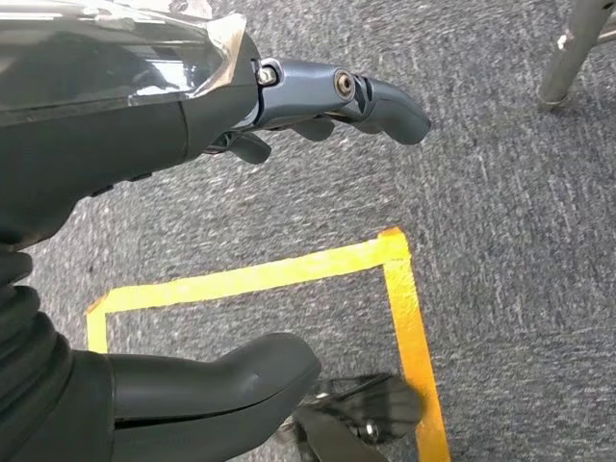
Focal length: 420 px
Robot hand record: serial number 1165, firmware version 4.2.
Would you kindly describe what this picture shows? A dark robotic hand is held above a speckled grey carpet marked with yellow tape, with part of a metal leg visible at the upper right.
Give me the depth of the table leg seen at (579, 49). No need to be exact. 17cm
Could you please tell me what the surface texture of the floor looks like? Speckled grey carpet
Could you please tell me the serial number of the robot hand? 1165
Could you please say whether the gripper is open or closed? The gripper is open.
